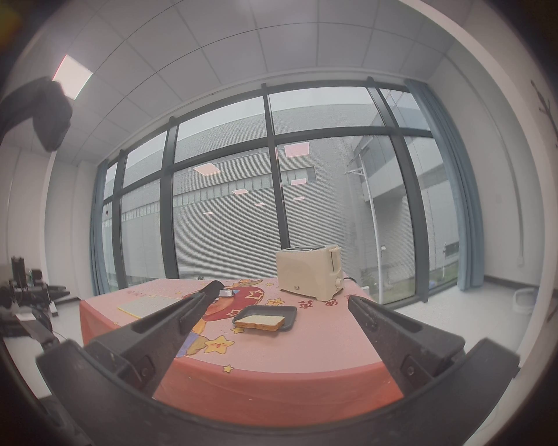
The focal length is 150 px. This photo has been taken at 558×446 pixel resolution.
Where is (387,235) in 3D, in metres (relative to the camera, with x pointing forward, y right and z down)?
(1.319, 1.093, 0.134)

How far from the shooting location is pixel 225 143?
1.647m

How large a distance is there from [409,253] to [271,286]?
1.556 m

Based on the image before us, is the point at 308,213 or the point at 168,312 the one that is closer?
the point at 168,312

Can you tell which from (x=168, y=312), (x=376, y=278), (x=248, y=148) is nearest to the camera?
(x=168, y=312)

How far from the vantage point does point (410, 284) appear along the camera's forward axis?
1.243 metres

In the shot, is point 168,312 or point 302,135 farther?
point 302,135

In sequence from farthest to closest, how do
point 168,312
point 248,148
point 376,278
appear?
point 248,148, point 376,278, point 168,312

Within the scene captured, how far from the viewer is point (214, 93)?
4.985 feet

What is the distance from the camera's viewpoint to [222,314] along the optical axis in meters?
0.405

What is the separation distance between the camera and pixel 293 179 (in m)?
1.507

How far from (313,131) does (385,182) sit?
93.6 centimetres

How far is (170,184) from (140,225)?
85.0 centimetres

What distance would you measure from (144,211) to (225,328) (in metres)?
2.398

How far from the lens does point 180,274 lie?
5.400 feet

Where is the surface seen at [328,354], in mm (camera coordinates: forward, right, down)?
(205, 87, 234)

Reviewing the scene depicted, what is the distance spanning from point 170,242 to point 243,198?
1108mm

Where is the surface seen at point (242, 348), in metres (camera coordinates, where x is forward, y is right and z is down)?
(0.249, -0.074, 0.257)

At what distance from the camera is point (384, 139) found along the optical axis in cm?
135.8

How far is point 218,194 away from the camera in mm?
1631

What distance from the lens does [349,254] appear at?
54.00 inches

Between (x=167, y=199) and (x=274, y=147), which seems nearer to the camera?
(x=274, y=147)

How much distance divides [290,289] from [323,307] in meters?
0.152
